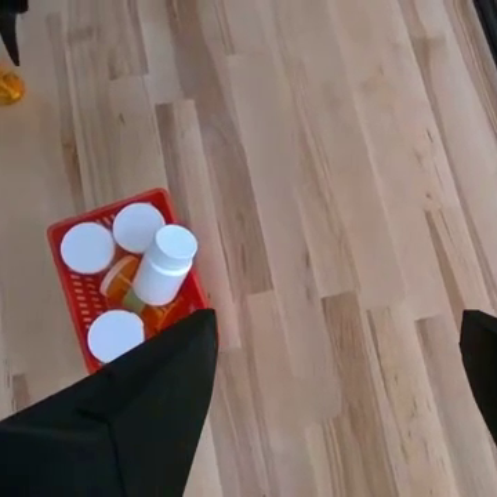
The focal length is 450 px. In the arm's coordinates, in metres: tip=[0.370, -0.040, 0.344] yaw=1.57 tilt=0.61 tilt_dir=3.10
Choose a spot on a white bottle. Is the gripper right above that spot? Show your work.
White bottle: pixel (171, 253)
Going straight down, the gripper lands at: (302, 356)
Offset right in the picture: about -0.110 m
Offset up in the picture: about 0.080 m
Picture right, in the arm's axes = (cos(yaw), sin(yaw)) = (cos(1.57), sin(1.57)) = (0.001, 1.000)
Picture up, in the arm's axes = (-sin(yaw), cos(yaw)) = (-1.000, 0.001)
Move = offset right * picture right + offset up * picture up = -0.110 * (0.001, 1.000) + 0.080 * (-1.000, 0.001) = (-0.080, -0.110) m
New position = tip + move = (0.370, -0.040) + (-0.080, -0.110) = (0.290, -0.150) m
Distance to move = sqrt((-0.080)^2 + (-0.110)^2) = 0.136 m
Lined up (within 0.02 m)? 0.136 >= 0.02, so no
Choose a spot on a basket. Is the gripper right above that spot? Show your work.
Basket: pixel (84, 301)
Going straight down, the gripper lands at: (302, 356)
Offset right in the picture: about -0.198 m
Offset up in the picture: about 0.046 m
Picture right, in the arm's axes = (cos(yaw), sin(yaw)) = (cos(1.57), sin(1.57)) = (0.001, 1.000)
Picture up, in the arm's axes = (-sin(yaw), cos(yaw)) = (-1.000, 0.001)
Move = offset right * picture right + offset up * picture up = -0.198 * (0.001, 1.000) + 0.046 * (-1.000, 0.001) = (-0.046, -0.198) m
New position = tip + move = (0.370, -0.040) + (-0.046, -0.198) = (0.324, -0.238) m
Distance to move = sqrt((-0.046)^2 + (-0.198)^2) = 0.203 m
Lined up (within 0.02 m)? 0.203 >= 0.02, so no
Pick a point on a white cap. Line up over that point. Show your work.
White cap: pixel (116, 333)
Going straight down, the gripper lands at: (302, 356)
Offset right in the picture: about -0.159 m
Offset up in the picture: about 0.017 m
Picture right, in the arm's axes = (cos(yaw), sin(yaw)) = (cos(1.57), sin(1.57)) = (0.001, 1.000)
Picture up, in the arm's axes = (-sin(yaw), cos(yaw)) = (-1.000, 0.001)
Move = offset right * picture right + offset up * picture up = -0.159 * (0.001, 1.000) + 0.017 * (-1.000, 0.001) = (-0.017, -0.159) m
New position = tip + move = (0.370, -0.040) + (-0.017, -0.159) = (0.353, -0.199) m
Distance to move = sqrt((-0.017)^2 + (-0.159)^2) = 0.160 m
Lined up already (within 0.02 m)? 0.160 >= 0.02, so no
